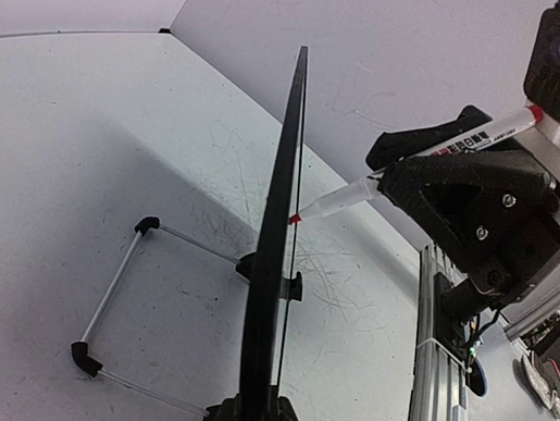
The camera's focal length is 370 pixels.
The board near 274,250 and the marker near 482,135 are 12.0cm apart.
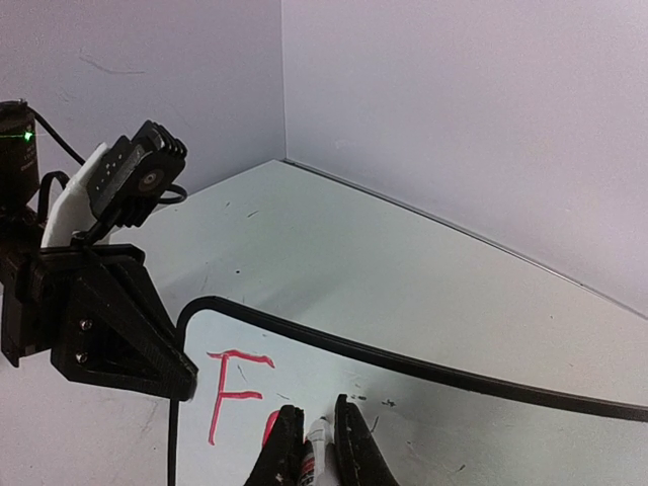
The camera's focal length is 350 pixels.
The surface at 34,413 and the marker near 313,458 are 38.6cm apart.
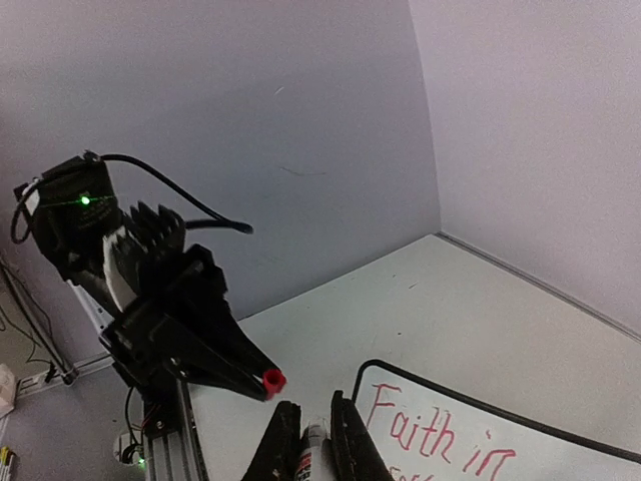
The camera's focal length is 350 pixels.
The marker near 308,453 and the red cap near 271,380 are 12.6cm apart.
